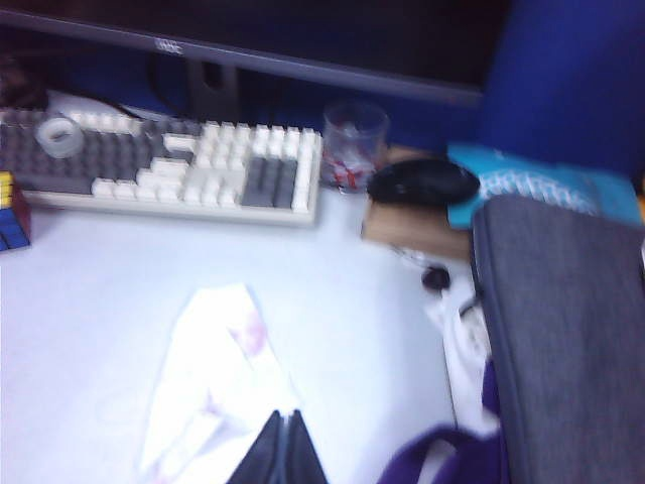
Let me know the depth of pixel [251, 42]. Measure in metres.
0.441 m.

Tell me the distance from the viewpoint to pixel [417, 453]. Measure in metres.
0.345 m.

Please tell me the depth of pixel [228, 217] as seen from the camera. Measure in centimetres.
51.7 cm.

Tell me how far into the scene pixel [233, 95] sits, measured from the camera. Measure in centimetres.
58.8 cm.

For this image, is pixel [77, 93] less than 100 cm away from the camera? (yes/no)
Yes.

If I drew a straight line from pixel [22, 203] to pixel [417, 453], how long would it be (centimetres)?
46.6 cm.

